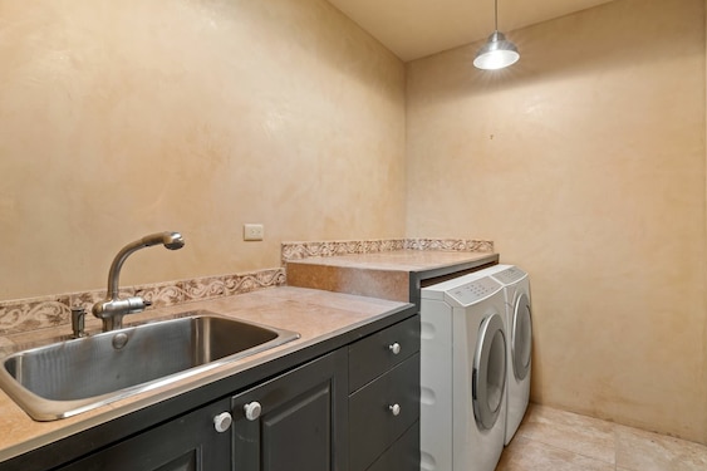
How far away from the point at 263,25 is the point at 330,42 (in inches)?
23.9

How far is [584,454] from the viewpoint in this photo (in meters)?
2.04

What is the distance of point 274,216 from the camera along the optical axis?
191cm

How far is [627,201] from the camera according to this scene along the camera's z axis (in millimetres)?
2309

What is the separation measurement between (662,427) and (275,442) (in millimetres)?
2505

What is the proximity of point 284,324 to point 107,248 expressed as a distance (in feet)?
2.29

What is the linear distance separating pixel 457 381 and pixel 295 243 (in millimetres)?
1071

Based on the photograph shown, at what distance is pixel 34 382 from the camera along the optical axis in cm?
96

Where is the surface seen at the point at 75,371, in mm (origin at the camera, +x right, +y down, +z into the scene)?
(-815, 397, 1047)

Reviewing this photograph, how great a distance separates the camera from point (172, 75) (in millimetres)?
1459

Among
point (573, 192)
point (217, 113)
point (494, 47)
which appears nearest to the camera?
point (217, 113)

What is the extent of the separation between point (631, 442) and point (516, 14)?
2.74 meters

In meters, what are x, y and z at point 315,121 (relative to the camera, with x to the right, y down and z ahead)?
(-0.23, -0.70, 2.19)

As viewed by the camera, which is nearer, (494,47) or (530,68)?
(494,47)

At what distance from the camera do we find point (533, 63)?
259cm

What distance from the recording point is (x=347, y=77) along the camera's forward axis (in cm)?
248

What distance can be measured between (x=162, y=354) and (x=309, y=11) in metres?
2.01

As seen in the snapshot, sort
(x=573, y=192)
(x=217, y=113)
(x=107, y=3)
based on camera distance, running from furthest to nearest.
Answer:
1. (x=573, y=192)
2. (x=217, y=113)
3. (x=107, y=3)

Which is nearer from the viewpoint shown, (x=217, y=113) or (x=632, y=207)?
(x=217, y=113)

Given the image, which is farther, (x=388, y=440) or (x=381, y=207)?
(x=381, y=207)

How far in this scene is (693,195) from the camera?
2.15 meters

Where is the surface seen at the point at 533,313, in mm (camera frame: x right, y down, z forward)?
(1251, 541, 2595)

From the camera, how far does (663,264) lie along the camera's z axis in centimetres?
223
